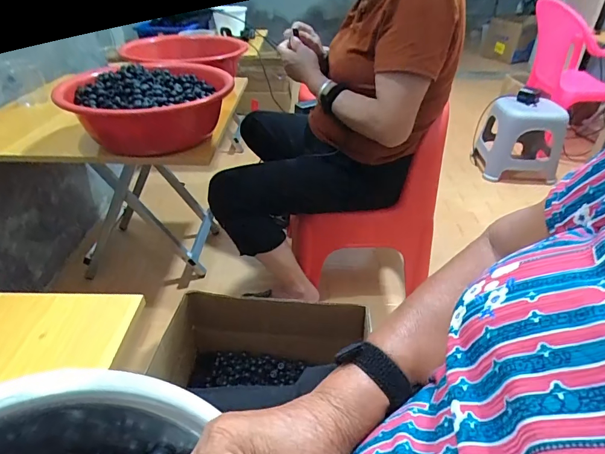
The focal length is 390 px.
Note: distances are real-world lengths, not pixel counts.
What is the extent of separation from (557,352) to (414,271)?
1.005 metres

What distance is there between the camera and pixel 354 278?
4.165ft

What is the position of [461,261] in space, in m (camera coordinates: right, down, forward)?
(0.133, 0.029, 0.324)

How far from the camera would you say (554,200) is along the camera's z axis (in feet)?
0.855

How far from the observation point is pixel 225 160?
1.835 meters

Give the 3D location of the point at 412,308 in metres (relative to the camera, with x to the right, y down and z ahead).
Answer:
(0.087, 0.064, 0.308)

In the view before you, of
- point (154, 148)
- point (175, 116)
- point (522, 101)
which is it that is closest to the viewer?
point (175, 116)

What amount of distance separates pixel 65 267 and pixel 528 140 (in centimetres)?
208.0

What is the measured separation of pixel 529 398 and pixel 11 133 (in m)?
1.307

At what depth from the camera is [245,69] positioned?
5.814 ft

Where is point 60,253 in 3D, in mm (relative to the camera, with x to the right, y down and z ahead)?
(-696, 77, 1116)

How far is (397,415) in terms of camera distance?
24.8 cm

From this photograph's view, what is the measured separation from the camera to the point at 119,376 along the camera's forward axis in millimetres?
296

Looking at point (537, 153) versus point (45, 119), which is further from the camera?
point (537, 153)

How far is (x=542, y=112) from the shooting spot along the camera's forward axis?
1.753 m

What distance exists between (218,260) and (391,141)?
711mm

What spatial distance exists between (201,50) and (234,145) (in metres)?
0.710

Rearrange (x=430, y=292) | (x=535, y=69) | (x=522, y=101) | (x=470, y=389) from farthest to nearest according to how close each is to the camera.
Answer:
(x=535, y=69) → (x=522, y=101) → (x=430, y=292) → (x=470, y=389)

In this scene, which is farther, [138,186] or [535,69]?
[535,69]

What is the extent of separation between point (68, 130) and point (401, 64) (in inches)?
32.26

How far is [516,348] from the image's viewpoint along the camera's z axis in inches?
6.47

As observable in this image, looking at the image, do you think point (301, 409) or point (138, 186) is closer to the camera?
point (301, 409)

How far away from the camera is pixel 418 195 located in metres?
1.001
